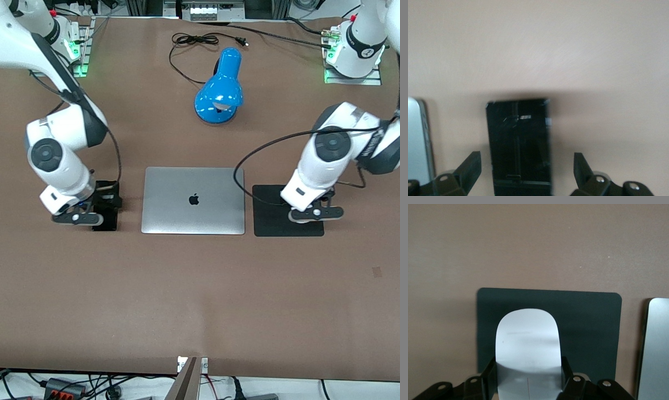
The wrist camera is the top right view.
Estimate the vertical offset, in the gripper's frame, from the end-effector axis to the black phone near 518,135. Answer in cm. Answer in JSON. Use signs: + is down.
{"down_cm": -1.6}
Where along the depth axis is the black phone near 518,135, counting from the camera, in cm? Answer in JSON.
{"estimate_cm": 18.0}
